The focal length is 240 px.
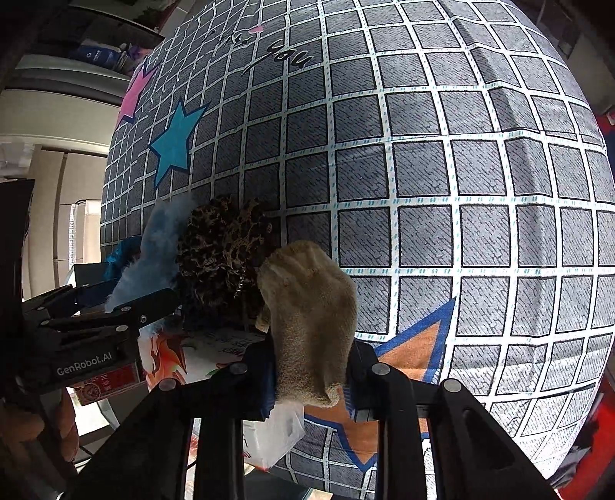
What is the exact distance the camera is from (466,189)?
11.4 cm

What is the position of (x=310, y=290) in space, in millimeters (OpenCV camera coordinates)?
(0, 12, 100)

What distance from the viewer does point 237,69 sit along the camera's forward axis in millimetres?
183

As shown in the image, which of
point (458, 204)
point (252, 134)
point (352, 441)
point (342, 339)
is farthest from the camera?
point (252, 134)

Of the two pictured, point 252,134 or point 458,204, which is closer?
point 458,204

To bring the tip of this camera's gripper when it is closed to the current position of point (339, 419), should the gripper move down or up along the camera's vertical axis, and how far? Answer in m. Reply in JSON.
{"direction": "down", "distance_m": 0.086}

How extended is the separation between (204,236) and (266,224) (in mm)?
51

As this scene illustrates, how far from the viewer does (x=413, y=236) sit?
0.434 feet

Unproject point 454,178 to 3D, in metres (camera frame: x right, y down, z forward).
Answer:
(0.087, -0.051, 0.117)

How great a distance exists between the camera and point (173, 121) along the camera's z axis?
235mm

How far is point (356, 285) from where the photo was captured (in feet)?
0.49

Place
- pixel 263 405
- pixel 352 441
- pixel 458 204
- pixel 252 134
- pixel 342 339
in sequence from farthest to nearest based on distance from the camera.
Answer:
pixel 252 134
pixel 352 441
pixel 458 204
pixel 342 339
pixel 263 405

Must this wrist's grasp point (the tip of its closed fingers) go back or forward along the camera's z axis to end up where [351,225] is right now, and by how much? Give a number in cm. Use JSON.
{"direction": "forward", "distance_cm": 1.9}

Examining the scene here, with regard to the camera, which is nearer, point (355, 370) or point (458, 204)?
point (355, 370)

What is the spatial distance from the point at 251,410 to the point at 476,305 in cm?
13.1

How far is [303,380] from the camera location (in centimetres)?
8.6

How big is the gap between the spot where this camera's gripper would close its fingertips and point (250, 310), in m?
0.07

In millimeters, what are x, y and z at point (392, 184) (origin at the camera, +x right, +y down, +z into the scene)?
(51, -49, 135)

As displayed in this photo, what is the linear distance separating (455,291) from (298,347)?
9.8 centimetres

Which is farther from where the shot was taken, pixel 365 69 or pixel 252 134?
pixel 252 134

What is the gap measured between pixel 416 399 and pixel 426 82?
0.610 feet

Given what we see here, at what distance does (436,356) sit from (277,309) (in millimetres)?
105

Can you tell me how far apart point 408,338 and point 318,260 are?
0.265 feet

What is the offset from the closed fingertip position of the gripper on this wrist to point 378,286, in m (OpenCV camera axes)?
(0.041, -0.022, 0.013)

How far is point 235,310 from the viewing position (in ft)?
0.56

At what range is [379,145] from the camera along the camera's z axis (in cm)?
13.5

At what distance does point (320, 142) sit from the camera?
0.15 metres
